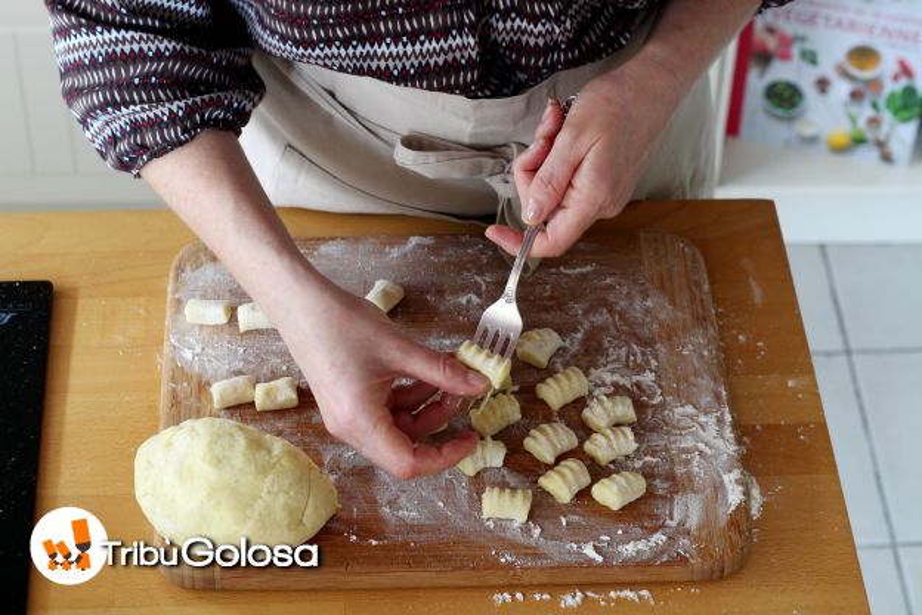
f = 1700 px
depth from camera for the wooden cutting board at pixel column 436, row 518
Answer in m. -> approx. 1.128 metres
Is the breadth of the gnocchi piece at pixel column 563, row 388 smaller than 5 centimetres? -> yes
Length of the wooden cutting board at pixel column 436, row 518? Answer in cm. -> approx. 39.5 centimetres
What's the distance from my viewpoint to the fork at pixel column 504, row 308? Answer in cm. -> approx. 117.5 centimetres
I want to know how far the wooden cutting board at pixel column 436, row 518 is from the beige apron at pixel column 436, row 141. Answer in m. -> approx. 0.278 metres
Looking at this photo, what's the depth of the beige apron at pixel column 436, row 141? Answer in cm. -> approx. 122.7 centimetres
